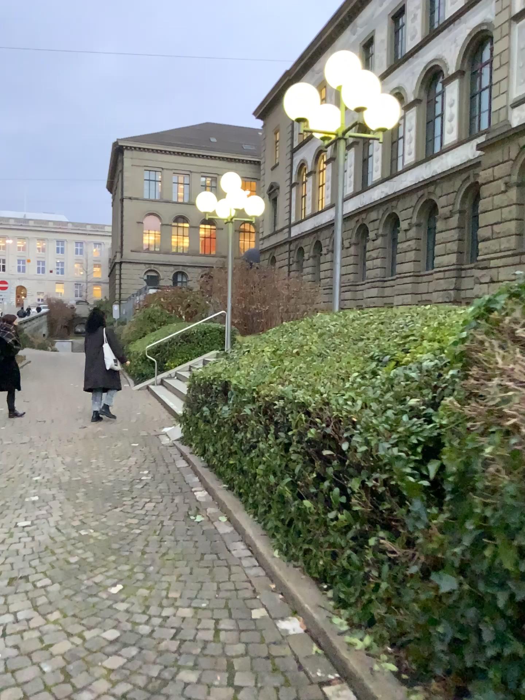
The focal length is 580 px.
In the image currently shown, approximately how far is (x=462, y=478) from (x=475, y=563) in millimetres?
370

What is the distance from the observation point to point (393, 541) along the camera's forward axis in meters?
2.47

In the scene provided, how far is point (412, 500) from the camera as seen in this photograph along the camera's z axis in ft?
7.92

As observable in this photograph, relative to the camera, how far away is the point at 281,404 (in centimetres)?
389

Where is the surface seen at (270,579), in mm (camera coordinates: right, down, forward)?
(52, 1331, 3246)

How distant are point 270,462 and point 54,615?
1.49 metres

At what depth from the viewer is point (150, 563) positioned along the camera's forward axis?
11.5 feet

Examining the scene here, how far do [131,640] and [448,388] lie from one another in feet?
6.37

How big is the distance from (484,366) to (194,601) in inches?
75.3

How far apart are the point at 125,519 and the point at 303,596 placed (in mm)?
1756

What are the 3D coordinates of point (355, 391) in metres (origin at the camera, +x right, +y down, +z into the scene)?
(0.54, 0.28, 3.33)

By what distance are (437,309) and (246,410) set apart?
1.61 meters

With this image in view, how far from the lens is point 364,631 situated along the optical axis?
250 cm

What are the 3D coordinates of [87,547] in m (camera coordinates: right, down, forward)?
(-1.13, 1.33, 3.75)

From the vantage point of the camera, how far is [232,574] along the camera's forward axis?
3.34 metres

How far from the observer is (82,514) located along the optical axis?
4.38 meters

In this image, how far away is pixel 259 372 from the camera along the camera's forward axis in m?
4.84

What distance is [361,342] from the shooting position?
4.28 meters
